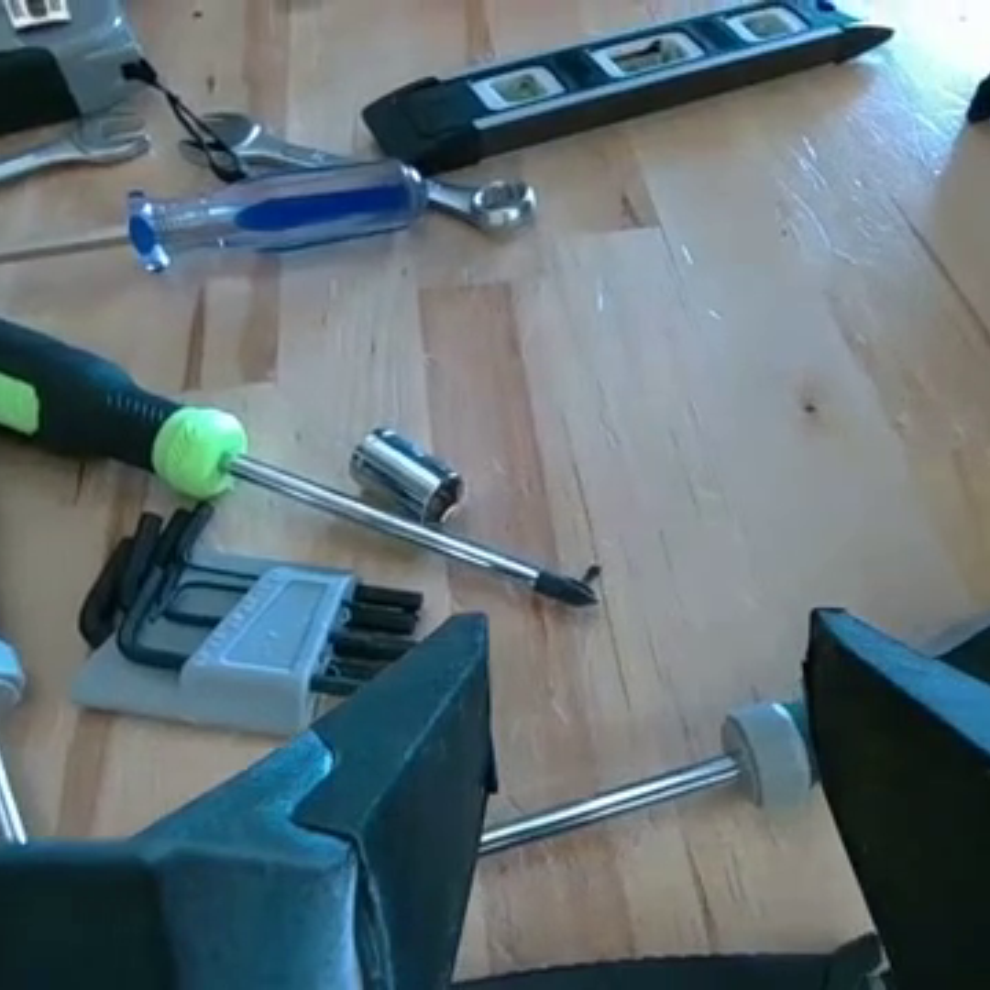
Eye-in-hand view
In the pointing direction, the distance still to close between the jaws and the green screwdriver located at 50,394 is 12.6 centimetres.
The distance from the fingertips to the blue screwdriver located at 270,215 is 23.8 centimetres.
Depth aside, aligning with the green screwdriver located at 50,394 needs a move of 14.5 centimetres left and 0.0 centimetres up.
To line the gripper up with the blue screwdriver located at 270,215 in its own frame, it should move 11.0 centimetres left and 4.0 centimetres up.
